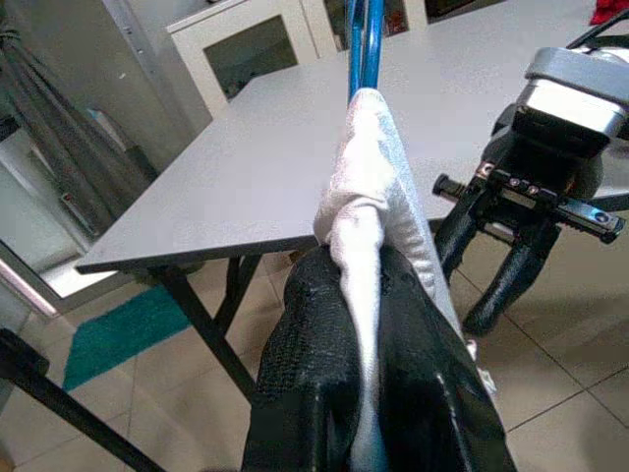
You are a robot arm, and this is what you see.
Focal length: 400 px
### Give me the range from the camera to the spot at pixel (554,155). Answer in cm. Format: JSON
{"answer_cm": 18.3}

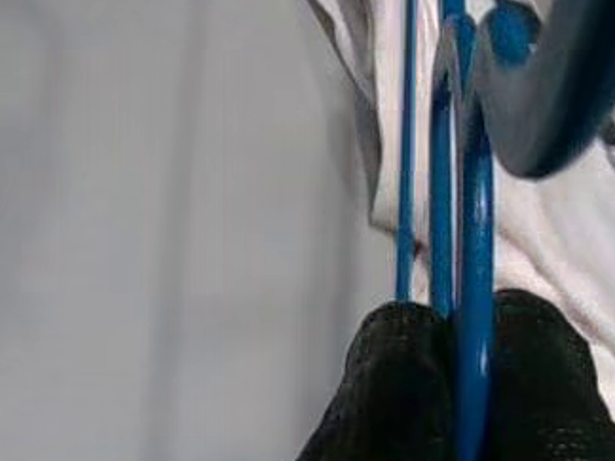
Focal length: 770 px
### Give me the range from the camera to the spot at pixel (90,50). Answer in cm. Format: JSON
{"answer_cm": 24.5}

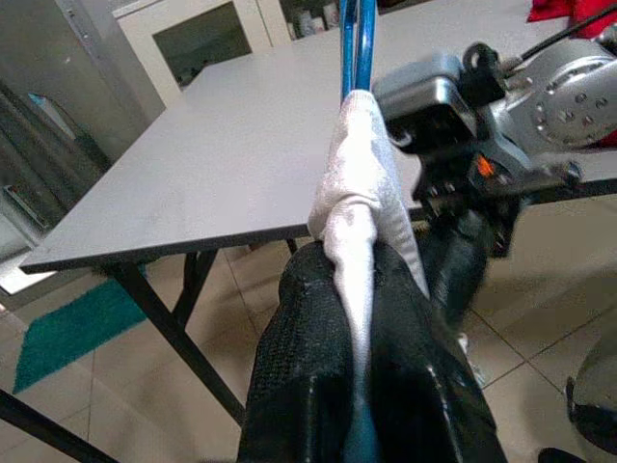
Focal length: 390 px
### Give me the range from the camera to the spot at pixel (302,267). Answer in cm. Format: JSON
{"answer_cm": 7.4}

